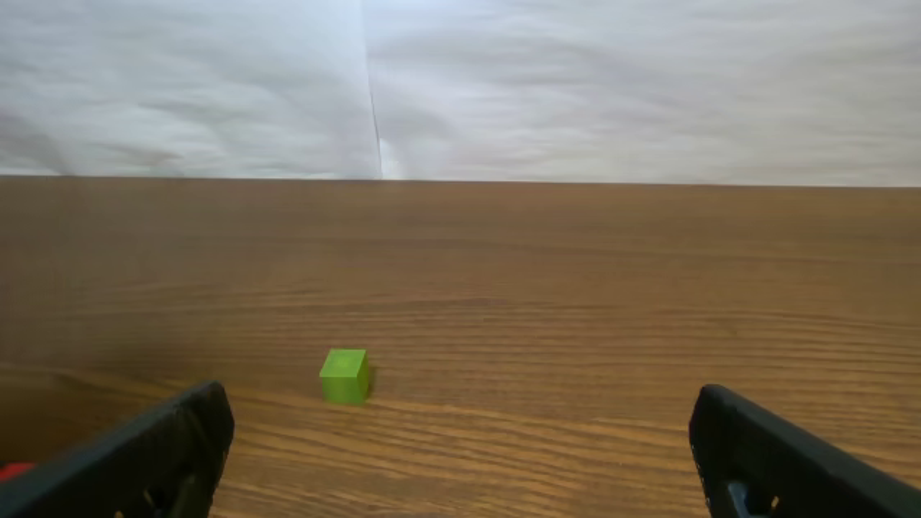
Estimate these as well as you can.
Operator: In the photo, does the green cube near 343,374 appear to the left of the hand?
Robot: yes
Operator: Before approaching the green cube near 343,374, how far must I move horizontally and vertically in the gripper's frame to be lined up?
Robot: 8.2 cm to the left and 14.4 cm down
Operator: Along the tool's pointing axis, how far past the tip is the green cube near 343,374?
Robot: 17.2 cm
